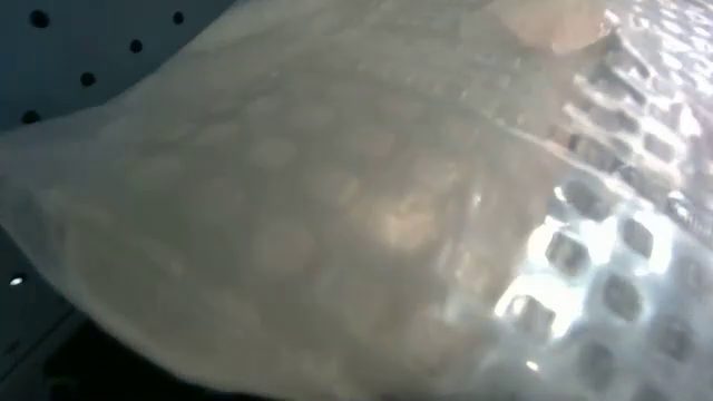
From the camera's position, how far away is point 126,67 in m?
0.167

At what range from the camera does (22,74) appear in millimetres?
141

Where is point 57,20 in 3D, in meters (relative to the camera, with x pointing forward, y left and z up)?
(0.147, 0.122, 0.077)

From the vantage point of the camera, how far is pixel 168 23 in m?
0.185

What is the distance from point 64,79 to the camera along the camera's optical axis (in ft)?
0.484

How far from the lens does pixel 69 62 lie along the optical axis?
0.150 meters

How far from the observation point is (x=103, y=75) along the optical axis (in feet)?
0.520

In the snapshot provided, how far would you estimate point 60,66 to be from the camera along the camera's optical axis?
147mm

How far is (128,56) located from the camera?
0.167 meters

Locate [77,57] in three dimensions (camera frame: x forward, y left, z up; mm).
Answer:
(152, 118, 63)

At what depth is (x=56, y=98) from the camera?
0.145 m
